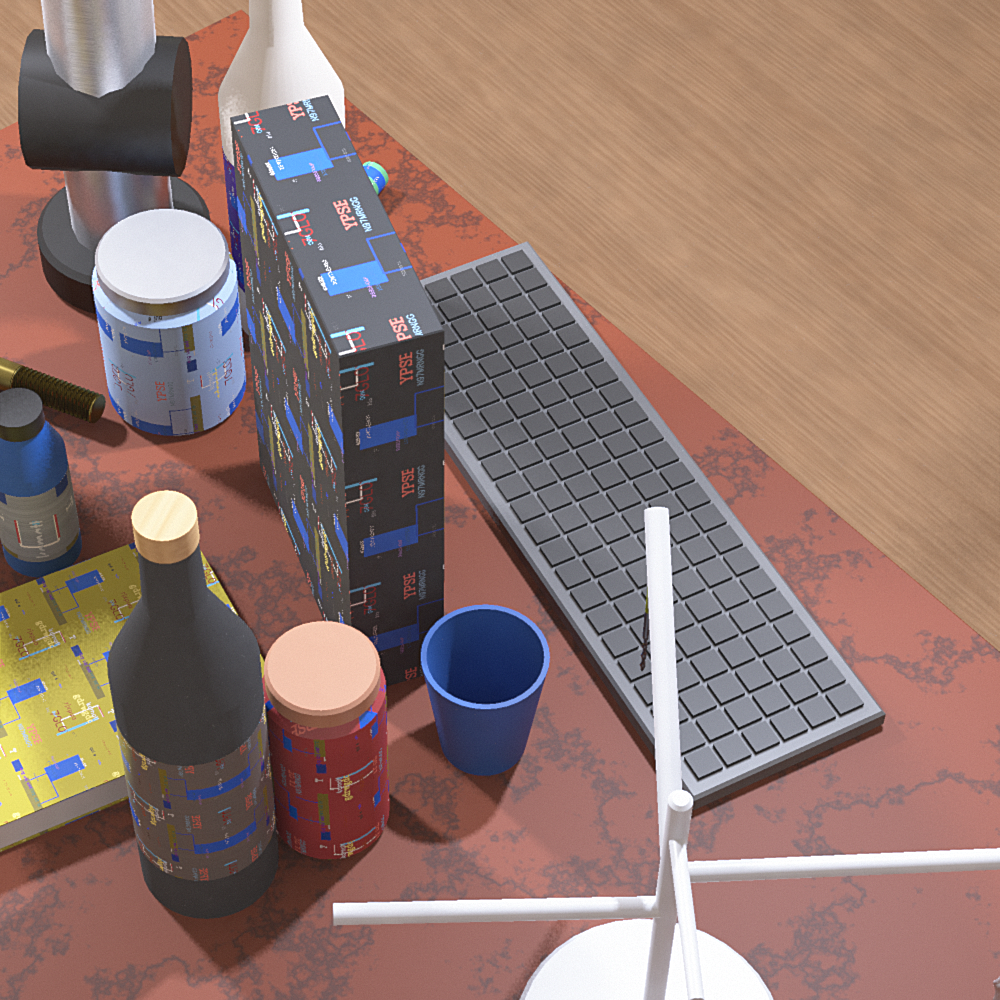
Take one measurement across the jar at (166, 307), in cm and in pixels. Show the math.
Real size: about 14.2 cm
Edge pixels: (156, 209), (181, 434)
Size in pixels = sqrt((181 - 156)^2 + (434 - 209)^2) = 226 px
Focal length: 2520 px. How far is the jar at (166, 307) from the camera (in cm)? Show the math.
Distance = focal length * real size / size in pixels = 2520 * 14.2 / 226 = 158.3 cm
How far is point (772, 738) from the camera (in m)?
1.435
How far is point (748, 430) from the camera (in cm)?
261.7
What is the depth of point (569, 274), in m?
2.757
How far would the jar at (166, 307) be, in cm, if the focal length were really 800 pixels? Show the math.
Distance = focal length * real size / size in pixels = 800 * 14.2 / 226 = 50.3 cm
